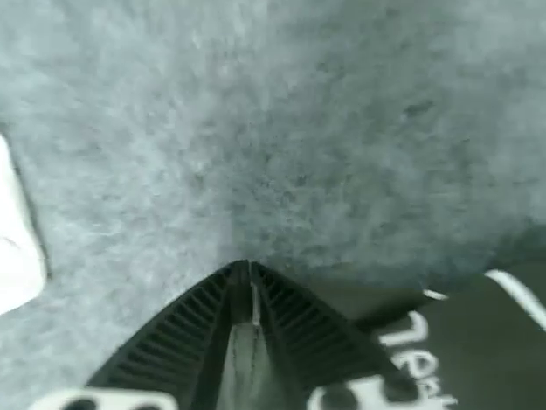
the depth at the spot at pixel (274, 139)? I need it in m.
0.130 m
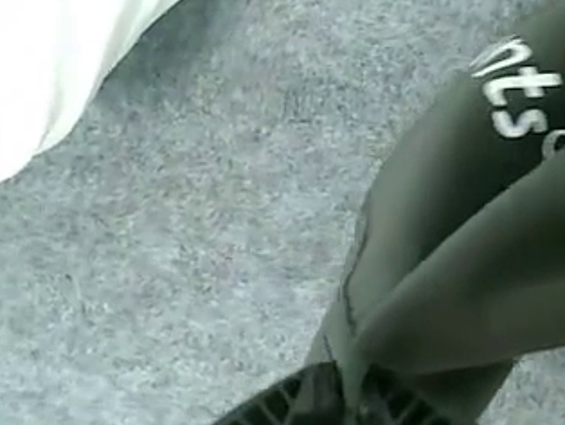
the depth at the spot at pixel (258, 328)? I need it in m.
0.248 m
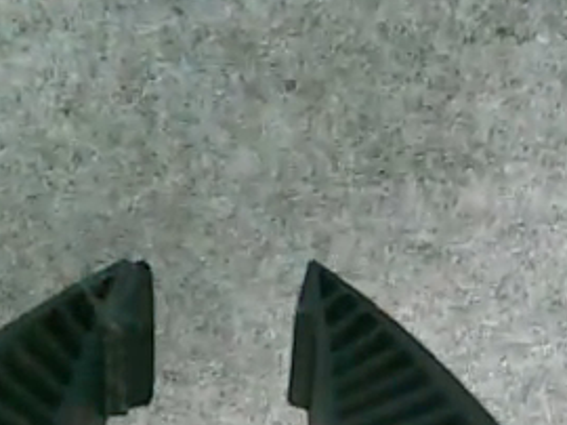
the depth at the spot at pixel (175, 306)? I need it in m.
0.260 m
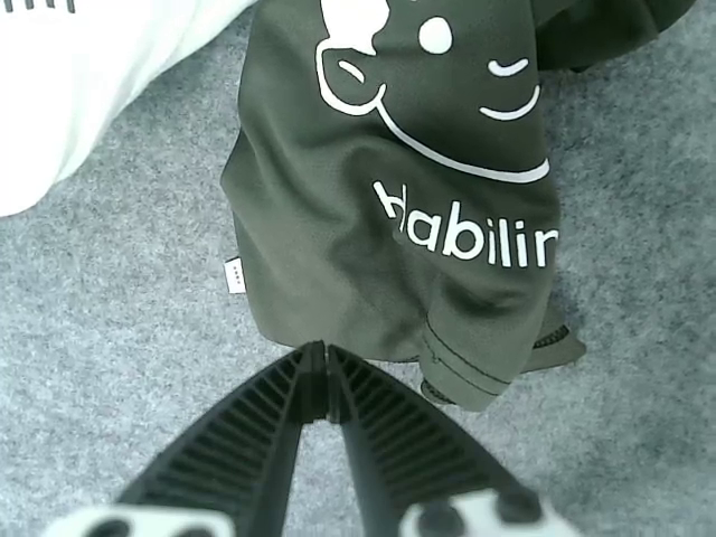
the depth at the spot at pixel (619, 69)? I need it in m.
0.167 m
